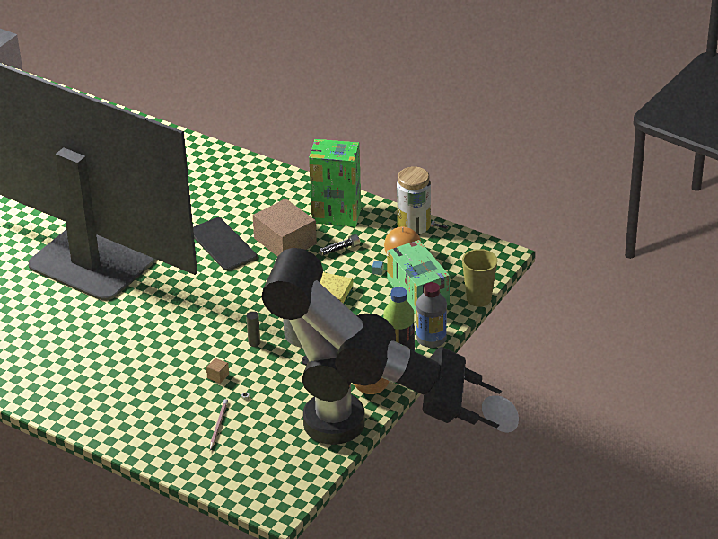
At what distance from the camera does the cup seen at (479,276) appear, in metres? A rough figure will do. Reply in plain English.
Looks like 3.7m.

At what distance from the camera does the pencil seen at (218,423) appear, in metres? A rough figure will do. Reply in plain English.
Looks like 3.5m.

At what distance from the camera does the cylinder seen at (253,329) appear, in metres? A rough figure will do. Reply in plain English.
Looks like 3.7m.

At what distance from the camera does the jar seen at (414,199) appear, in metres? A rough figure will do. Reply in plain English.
Looks like 3.9m.

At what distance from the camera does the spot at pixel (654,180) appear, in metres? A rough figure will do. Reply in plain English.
Looks like 5.6m.

